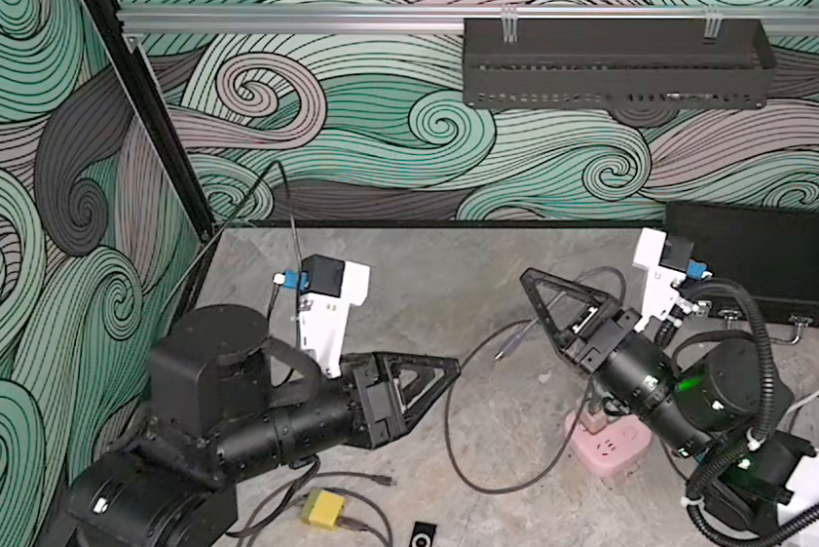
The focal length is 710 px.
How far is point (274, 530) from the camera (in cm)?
89.0
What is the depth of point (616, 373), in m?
0.583
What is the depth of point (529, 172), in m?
1.204
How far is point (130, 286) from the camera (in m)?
1.052
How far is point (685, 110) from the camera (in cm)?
112.0
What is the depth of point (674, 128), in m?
1.141
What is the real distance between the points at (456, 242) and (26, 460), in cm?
67.3
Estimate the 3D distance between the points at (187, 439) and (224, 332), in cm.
6.8
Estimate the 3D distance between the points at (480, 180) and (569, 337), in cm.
65.9
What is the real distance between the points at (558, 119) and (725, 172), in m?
0.315
